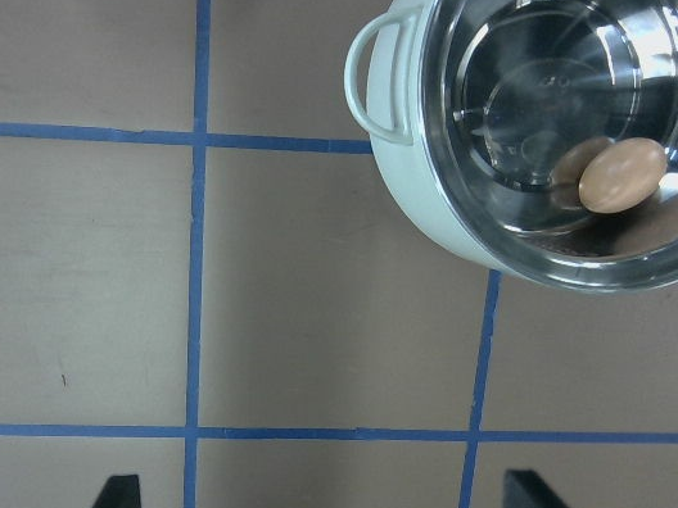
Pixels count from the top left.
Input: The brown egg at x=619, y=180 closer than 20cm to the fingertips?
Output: No
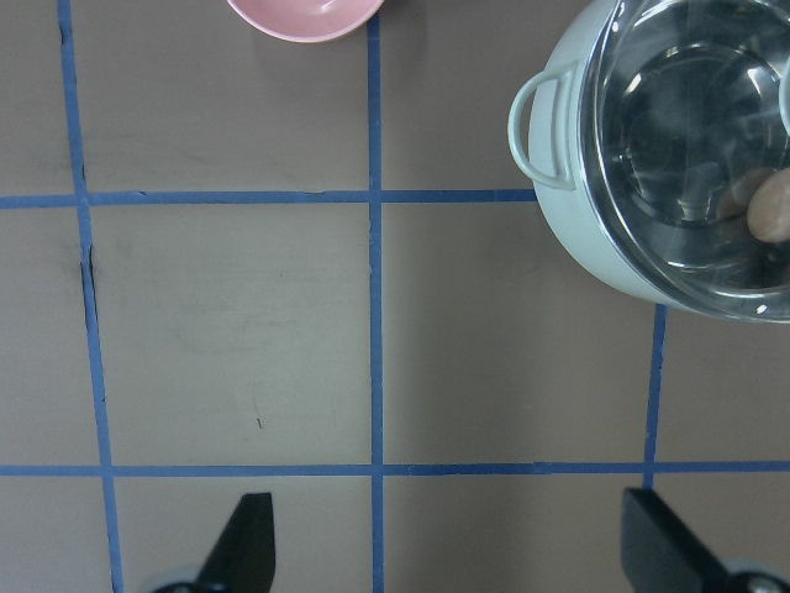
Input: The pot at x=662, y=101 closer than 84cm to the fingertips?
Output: Yes
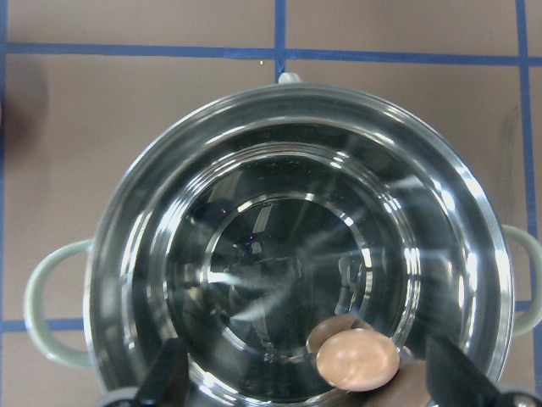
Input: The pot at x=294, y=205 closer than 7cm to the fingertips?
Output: No
